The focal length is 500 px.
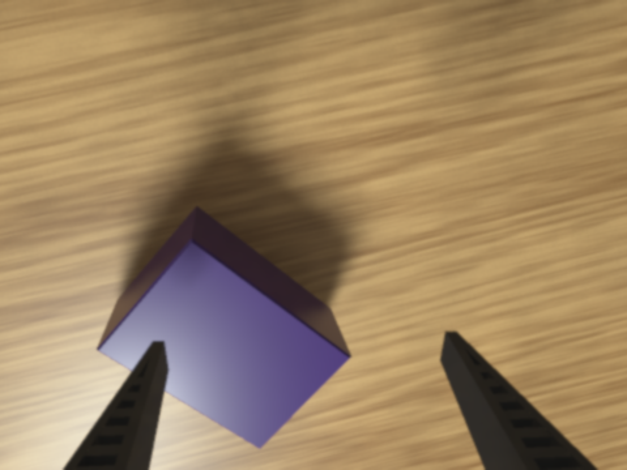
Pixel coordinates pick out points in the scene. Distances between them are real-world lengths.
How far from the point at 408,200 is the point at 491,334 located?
2.99 inches

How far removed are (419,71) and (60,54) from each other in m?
0.12

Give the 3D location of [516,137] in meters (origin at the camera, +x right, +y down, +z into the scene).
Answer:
(0.076, -0.037, 0.193)

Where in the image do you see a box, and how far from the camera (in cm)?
(227, 330), 15.9 cm

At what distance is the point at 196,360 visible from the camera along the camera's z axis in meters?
0.16

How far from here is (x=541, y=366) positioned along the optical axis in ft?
0.77

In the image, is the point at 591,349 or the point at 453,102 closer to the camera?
the point at 453,102

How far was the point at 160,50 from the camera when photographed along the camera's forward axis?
16.1 cm

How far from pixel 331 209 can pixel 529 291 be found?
9.6 cm

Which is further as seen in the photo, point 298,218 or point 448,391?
point 448,391

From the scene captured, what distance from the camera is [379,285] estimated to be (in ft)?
0.67

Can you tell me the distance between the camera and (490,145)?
0.631 feet

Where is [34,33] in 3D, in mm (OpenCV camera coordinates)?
(-88, -64, 152)

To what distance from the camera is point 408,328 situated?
0.21m

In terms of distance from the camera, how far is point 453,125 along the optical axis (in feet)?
0.61

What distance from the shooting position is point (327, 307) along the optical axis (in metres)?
0.20

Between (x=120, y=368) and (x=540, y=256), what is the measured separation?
0.18 metres
